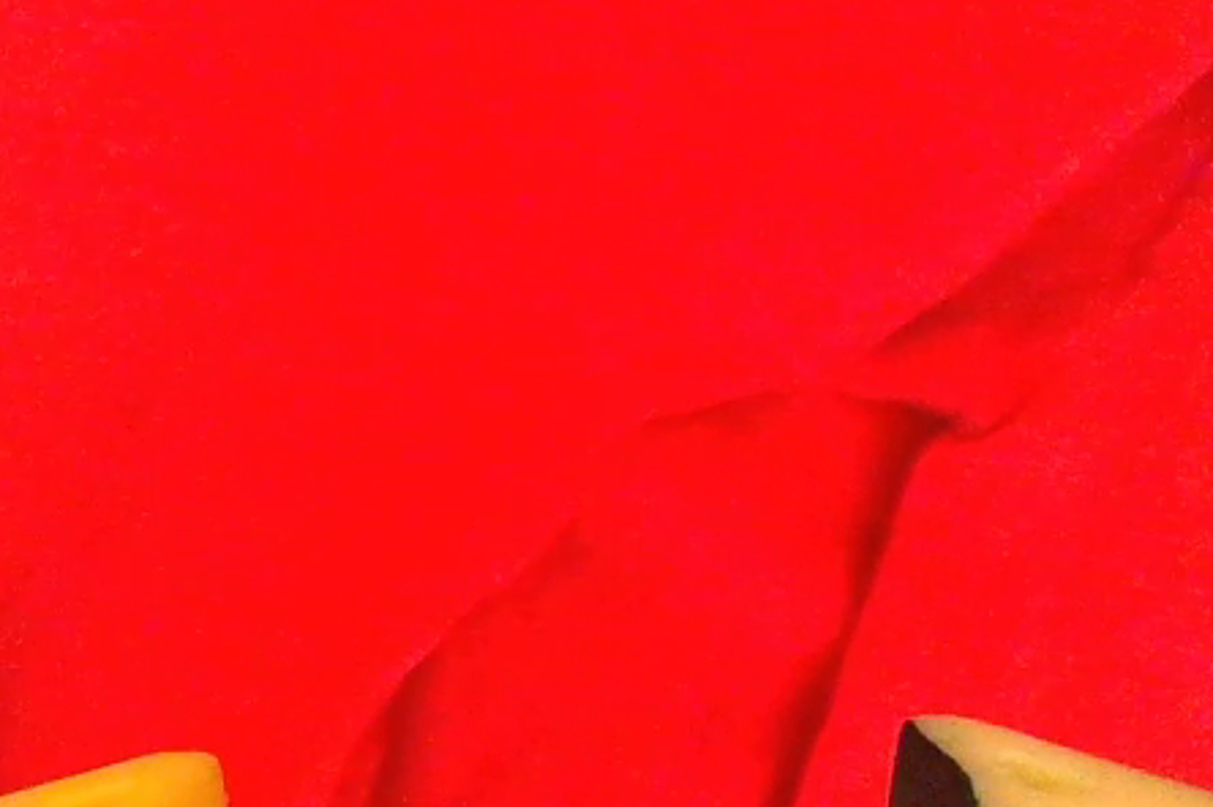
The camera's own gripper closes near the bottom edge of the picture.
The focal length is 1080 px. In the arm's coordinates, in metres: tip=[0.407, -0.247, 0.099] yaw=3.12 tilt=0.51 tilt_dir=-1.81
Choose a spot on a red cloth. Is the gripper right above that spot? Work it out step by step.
Red cloth: pixel (584, 273)
Spot straight below the gripper: (505, 622)
Offset right in the picture ≈ 0.014 m
Offset up in the picture ≈ 0.055 m
Picture right, in the arm's axes = (cos(yaw), sin(yaw)) = (cos(3.12), sin(3.12)) = (-1.000, 0.022)
Picture up, in the arm's axes = (-sin(yaw), cos(yaw)) = (-0.022, -1.000)
Move = offset right × picture right + offset up × picture up = 0.014 × (-1.000, 0.022) + 0.055 × (-0.022, -1.000) = (-0.015, -0.055) m
Goal = tip + move = (0.407, -0.247) + (-0.015, -0.055) = (0.392, -0.302) m
Length of the move = √((-0.015)² + (-0.055)²) = 0.057 m
Lined up (within 0.02 m)? 0.057 ≥ 0.02, so no
